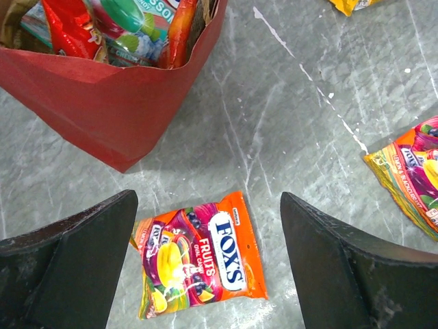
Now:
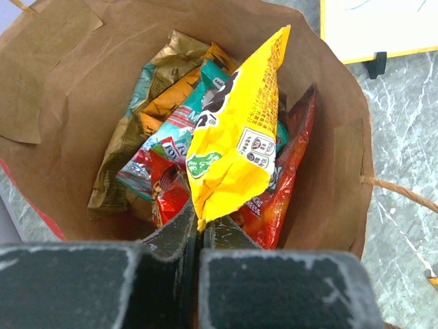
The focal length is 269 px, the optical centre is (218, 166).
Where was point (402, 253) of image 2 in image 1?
[339, 136]
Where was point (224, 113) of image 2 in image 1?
out of view
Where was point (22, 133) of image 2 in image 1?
out of view
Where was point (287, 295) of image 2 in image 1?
on the gripper
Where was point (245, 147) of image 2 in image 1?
out of view
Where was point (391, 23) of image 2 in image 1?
out of view
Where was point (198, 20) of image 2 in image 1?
out of view
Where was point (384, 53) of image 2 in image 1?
out of view
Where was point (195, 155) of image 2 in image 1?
out of view
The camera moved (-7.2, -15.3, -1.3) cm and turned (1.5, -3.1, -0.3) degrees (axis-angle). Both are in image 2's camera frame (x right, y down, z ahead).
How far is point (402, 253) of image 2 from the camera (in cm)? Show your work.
In image 1: (339, 136)
Lens distortion: small
Corrected for the turn = (339, 136) rotated by (-1.5, 3.1, 0.3) degrees = (357, 143)
Shift in y = 143 - 253 = -110 px
Pixels from centre = 143 - 166 = -23 px
Depth = (focal length * move down - pixels from centre * move ahead) / shift = (269 * (-15.3) - (-23) * (-1.3)) / (-110) = (-4115.7 - 29.9) / (-110) = -4145.6 / (-110) = 37.7 cm
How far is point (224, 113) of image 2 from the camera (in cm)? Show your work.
In image 1: out of view, so can't triangulate
Estimated depth: about 11.1 cm
